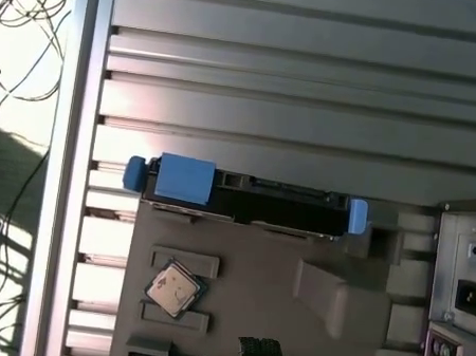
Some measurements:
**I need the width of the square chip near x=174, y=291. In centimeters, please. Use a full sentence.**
The span of the square chip near x=174, y=291 from edge to edge is 3.7 centimeters.

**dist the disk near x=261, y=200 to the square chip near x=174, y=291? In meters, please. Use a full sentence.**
The straight-line distance between the disk near x=261, y=200 and the square chip near x=174, y=291 is 0.163 meters.

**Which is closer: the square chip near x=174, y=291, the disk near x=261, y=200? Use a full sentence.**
Comparing the square chip near x=174, y=291 with the disk near x=261, y=200, the nearer to the camera is the disk.

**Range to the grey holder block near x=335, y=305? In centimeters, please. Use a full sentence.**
The distance from the camera to the grey holder block near x=335, y=305 is 21.6 centimeters.

